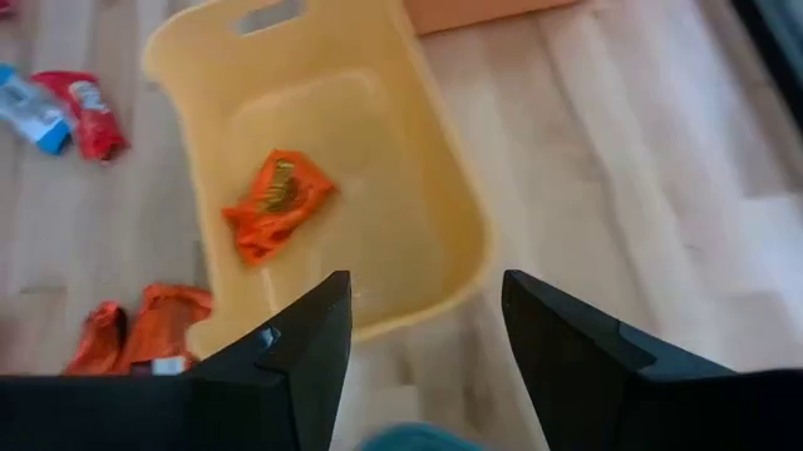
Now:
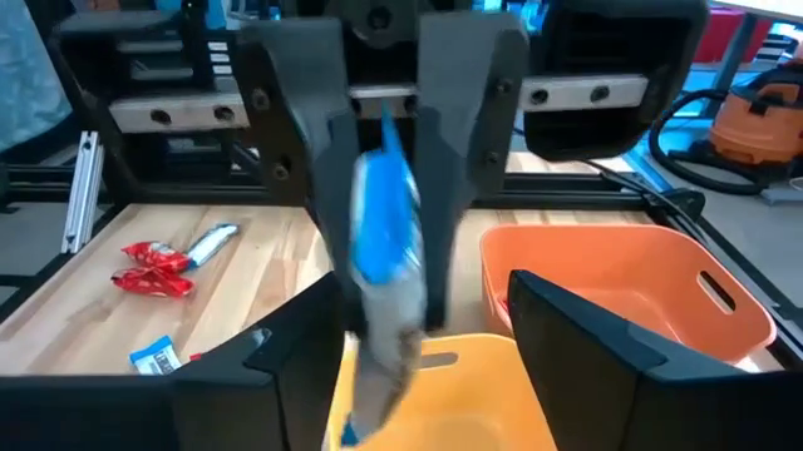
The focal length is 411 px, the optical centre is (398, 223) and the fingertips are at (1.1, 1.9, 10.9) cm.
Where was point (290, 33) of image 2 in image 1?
out of view
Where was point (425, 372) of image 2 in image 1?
[264, 34]
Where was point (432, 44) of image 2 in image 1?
out of view
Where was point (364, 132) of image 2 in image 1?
out of view
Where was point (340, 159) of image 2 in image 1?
out of view
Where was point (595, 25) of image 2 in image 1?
out of view
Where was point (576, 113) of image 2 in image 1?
out of view
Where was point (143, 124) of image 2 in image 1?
out of view
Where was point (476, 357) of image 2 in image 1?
[323, 2]
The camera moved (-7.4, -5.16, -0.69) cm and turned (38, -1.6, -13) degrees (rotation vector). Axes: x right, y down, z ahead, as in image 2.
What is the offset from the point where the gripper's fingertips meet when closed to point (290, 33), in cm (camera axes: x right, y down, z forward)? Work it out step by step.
Same point in image 1: out of view, so can't triangulate
Depth ≈ 10.3 cm
Right of the camera = (x − centre x) × depth ÷ focal length = (290 − 398) × 10.3 ÷ 411 = -2.7 cm
Down from the camera = (y − centre y) × depth ÷ focal length = (33 − 223) × 10.3 ÷ 411 = -4.8 cm
From the fingertips = (right, down, depth) − fingertips = (-2.7, -4.8, 10.3) − (1.1, 1.9, 10.9) = (-3.8, -6.7, -0.6) cm
Between the fingers? no
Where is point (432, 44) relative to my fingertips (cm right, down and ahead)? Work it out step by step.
Same point in image 1: out of view, so can't triangulate
Depth ≈ 10.4 cm
Right of the camera = (x − centre x) × depth ÷ focal length = (432 − 398) × 10.4 ÷ 411 = 0.9 cm
Down from the camera = (y − centre y) × depth ÷ focal length = (44 − 223) × 10.4 ÷ 411 = -4.5 cm
From the fingertips = (right, down, depth) − fingertips = (0.9, -4.5, 10.4) − (1.1, 1.9, 10.9) = (-0.2, -6.4, -0.5) cm
Between the fingers? no
